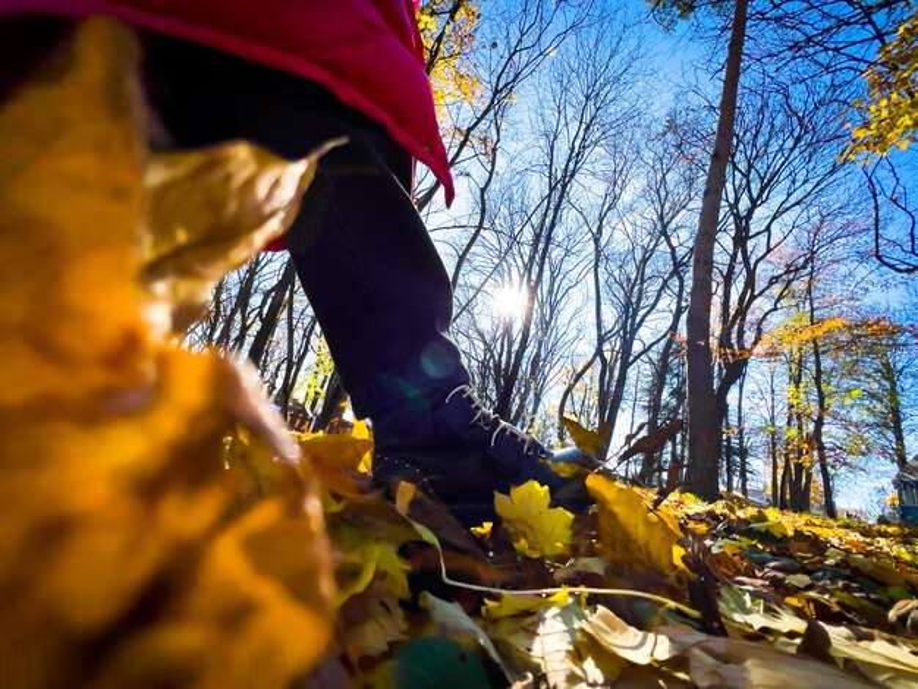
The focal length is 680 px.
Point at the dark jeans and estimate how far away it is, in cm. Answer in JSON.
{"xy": [335, 217], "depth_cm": 81.7}
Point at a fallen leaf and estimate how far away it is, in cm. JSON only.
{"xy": [637, 529], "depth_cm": 62.0}
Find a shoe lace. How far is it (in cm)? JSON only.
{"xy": [494, 422], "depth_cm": 85.0}
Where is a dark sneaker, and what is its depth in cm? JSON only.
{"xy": [464, 453], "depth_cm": 80.6}
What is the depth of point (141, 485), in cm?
25.1
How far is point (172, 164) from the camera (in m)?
0.30
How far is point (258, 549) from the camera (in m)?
0.26
